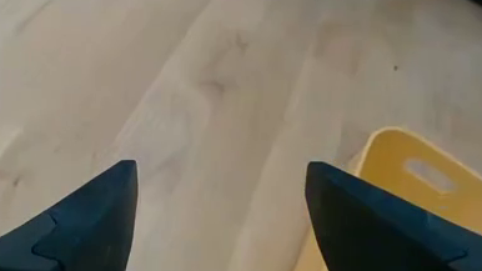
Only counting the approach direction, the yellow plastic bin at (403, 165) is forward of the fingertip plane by 0.130 m.
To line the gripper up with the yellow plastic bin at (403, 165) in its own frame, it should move 0.127 m right and 0.060 m down.
